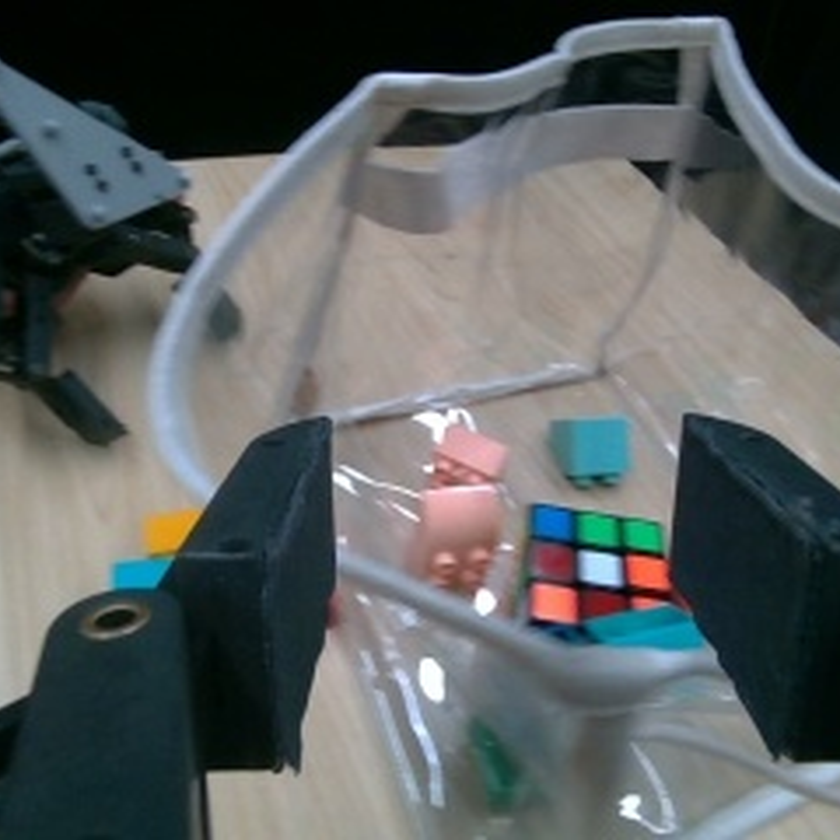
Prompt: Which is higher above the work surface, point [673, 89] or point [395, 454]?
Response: Point [673, 89]

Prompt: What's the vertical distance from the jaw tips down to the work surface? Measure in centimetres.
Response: 20.7cm

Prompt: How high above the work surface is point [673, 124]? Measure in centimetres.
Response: 16.4cm

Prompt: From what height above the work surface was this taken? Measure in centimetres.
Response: 28.9cm

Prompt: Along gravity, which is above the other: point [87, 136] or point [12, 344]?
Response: Point [87, 136]

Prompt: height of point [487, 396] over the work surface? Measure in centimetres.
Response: 0.0cm

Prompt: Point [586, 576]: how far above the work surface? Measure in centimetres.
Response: 5.8cm

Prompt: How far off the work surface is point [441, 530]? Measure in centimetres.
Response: 3.9cm

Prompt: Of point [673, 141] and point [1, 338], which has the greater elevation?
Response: Point [673, 141]

